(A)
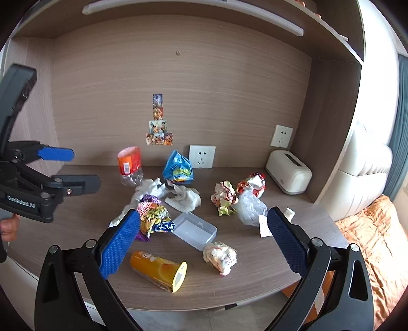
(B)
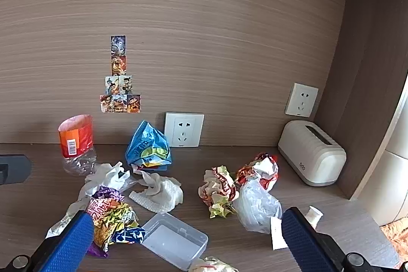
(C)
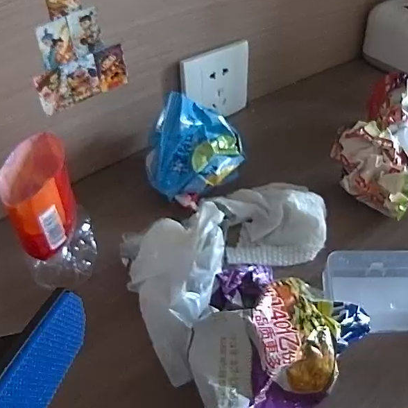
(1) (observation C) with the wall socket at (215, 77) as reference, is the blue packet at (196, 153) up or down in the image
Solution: Down.
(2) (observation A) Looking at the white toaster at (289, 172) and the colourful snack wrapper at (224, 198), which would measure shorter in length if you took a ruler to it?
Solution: The colourful snack wrapper.
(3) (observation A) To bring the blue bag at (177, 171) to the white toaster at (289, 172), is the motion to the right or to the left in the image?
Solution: Right.
